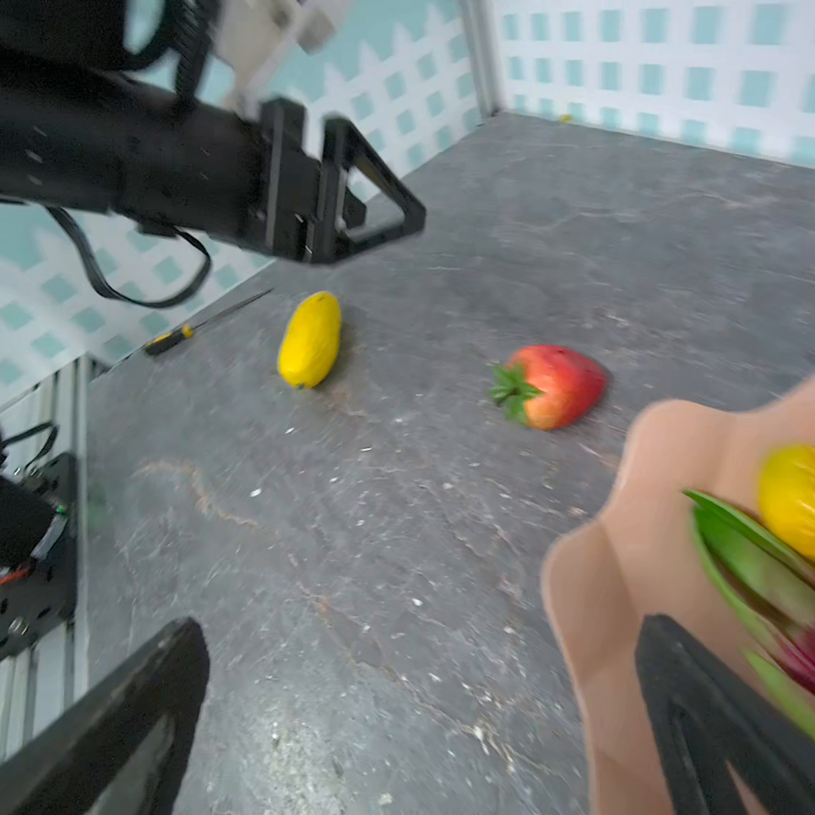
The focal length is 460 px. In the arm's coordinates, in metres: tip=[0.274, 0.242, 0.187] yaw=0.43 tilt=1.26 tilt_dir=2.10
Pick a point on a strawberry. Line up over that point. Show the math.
Strawberry: at (547, 388)
Going straight down, the gripper lands at: (527, 773)
Gap right in the picture ≈ 0.051 m
Gap up in the picture ≈ 0.182 m
Picture right, in the arm's axes = (cos(yaw), sin(yaw)) = (cos(0.43), sin(0.43)) = (0.909, 0.417)
Picture up, in the arm's axes = (-sin(yaw), cos(yaw)) = (-0.417, 0.909)
Move = gap right · picture right + gap up · picture up = 0.051 · (0.909, 0.417) + 0.182 · (-0.417, 0.909) = (-0.030, 0.187) m
Target = tip + move = (0.274, 0.242) + (-0.030, 0.187) = (0.244, 0.429) m
Distance to move = √((-0.030)² + 0.187²) = 0.189 m
Lined up already (within 0.02 m)? 0.189 ≥ 0.02, so no
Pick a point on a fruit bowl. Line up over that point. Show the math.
Fruit bowl: at (619, 572)
Going straight down, the gripper lands at: (527, 773)
Gap right in the picture ≈ 0.062 m
Gap up in the picture ≈ 0.065 m
Picture right, in the arm's axes = (cos(yaw), sin(yaw)) = (cos(0.43), sin(0.43)) = (0.909, 0.417)
Picture up, in the arm's axes = (-sin(yaw), cos(yaw)) = (-0.417, 0.909)
Move = gap right · picture right + gap up · picture up = 0.062 · (0.909, 0.417) + 0.065 · (-0.417, 0.909) = (0.029, 0.085) m
Target = tip + move = (0.274, 0.242) + (0.029, 0.085) = (0.303, 0.327) m
Distance to move = √(0.029² + 0.085²) = 0.090 m
Lined up already (within 0.02 m)? 0.090 ≥ 0.02, so no
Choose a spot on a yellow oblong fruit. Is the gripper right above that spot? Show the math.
Yellow oblong fruit: at (312, 341)
Going straight down, the gripper lands at: (527, 773)
Gap right in the picture ≈ -0.139 m
Gap up in the picture ≈ 0.292 m
Picture right, in the arm's axes = (cos(yaw), sin(yaw)) = (cos(0.43), sin(0.43)) = (0.909, 0.417)
Picture up, in the arm's axes = (-sin(yaw), cos(yaw)) = (-0.417, 0.909)
Move = gap right · picture right + gap up · picture up = -0.139 · (0.909, 0.417) + 0.292 · (-0.417, 0.909) = (-0.248, 0.207) m
Target = tip + move = (0.274, 0.242) + (-0.248, 0.207) = (0.026, 0.449) m
Distance to move = √((-0.248)² + 0.207²) = 0.323 m
Lined up (within 0.02 m)? 0.323 ≥ 0.02, so no
